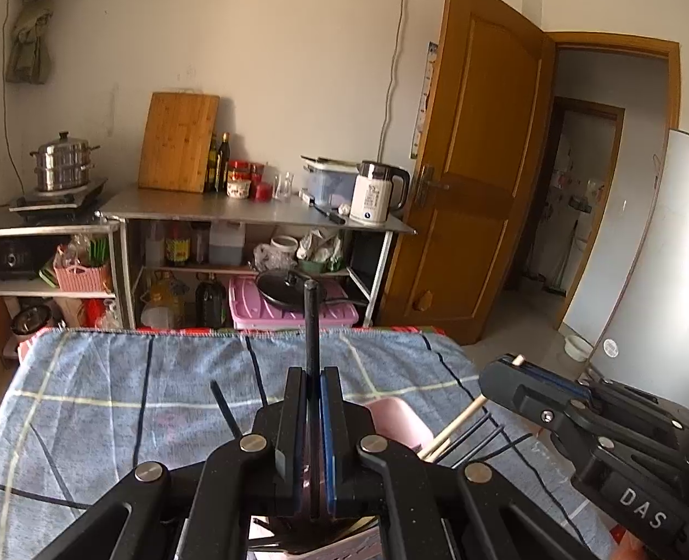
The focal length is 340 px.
Looking through the camera, the spot at (286, 160) is about 4.9 feet away.
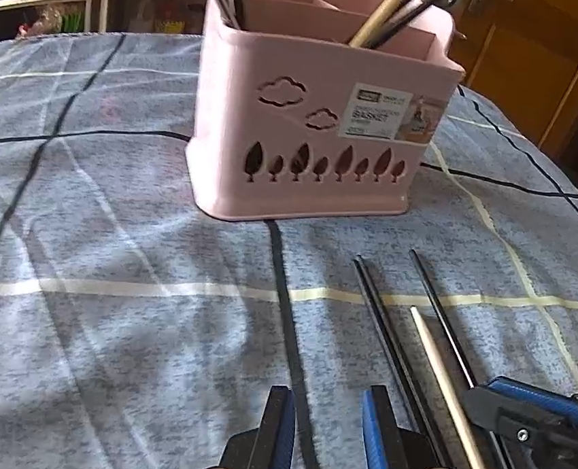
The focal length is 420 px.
Looking through the camera, the spot at (530, 13) is about 4.0 feet away.
